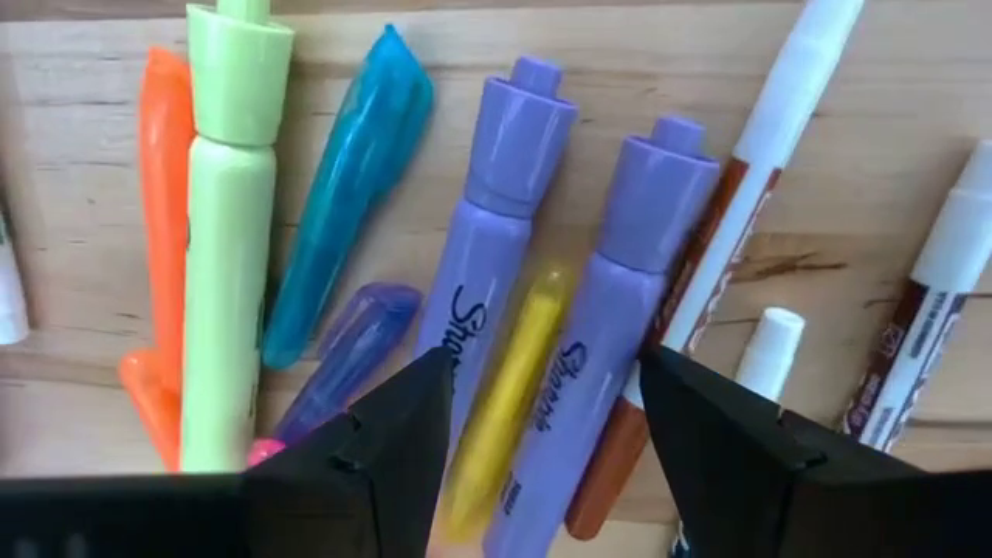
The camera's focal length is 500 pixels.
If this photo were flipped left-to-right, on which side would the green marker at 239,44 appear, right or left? Right.
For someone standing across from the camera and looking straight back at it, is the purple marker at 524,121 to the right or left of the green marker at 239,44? Left.
